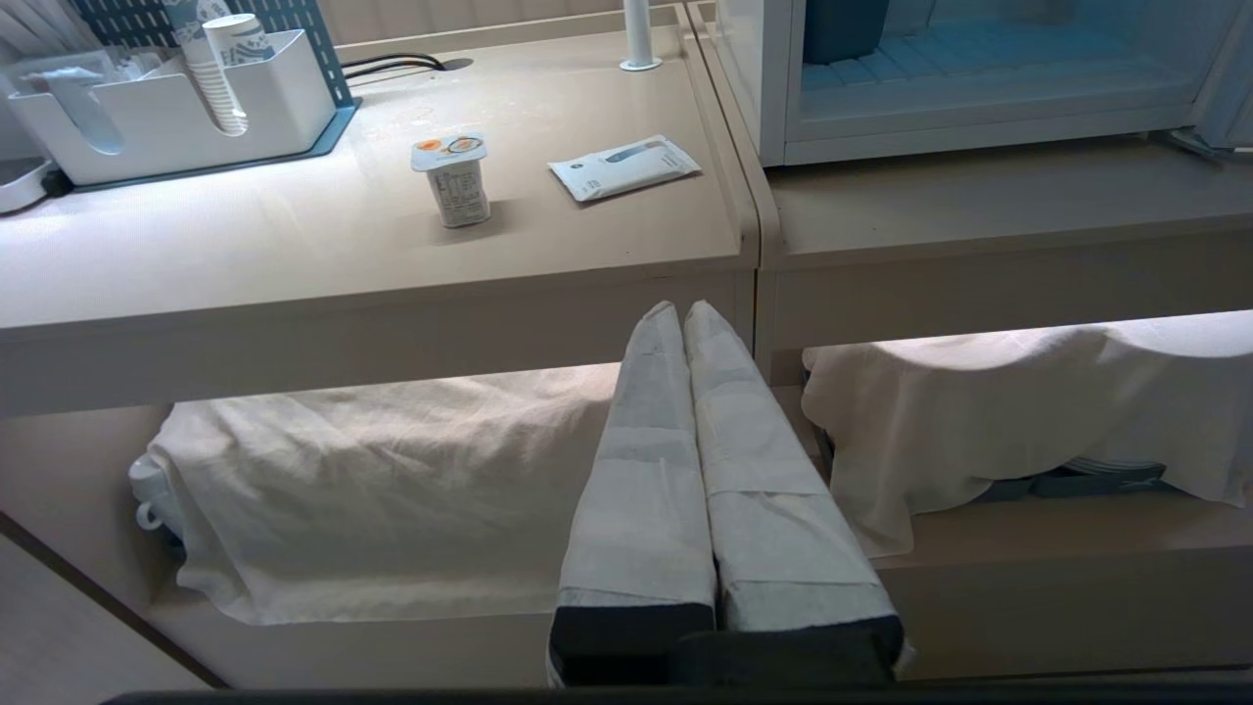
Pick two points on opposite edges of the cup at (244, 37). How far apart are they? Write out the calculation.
Physical span ≈ 5.5 cm
Edges: (211, 46), (264, 33)
Span in the image = √((264 - 211)² + (46 - 33)²) = 55 px
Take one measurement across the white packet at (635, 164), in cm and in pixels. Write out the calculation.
Physical span ≈ 12.4 cm
Edges: (563, 184), (684, 152)
Span in the image = √((684 - 563)² + (184 - 152)²) = 125 px
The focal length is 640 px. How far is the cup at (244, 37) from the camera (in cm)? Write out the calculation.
Distance = focal length · physical span / span in the image = 640 · 5.5 / 55 = 64.0 cm
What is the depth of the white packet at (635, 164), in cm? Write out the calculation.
Distance = focal length · physical span / span in the image = 640 · 12.4 / 125 = 63.5 cm
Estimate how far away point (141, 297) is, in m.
0.537
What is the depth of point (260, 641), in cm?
90.4
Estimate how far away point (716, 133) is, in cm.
60.1
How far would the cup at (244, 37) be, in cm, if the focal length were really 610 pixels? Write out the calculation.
Distance = focal length · physical span / span in the image = 610 · 5.5 / 55 = 61.0 cm
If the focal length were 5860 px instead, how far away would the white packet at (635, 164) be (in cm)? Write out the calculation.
Distance = focal length · physical span / span in the image = 5860 · 12.4 / 125 = 581.3 cm
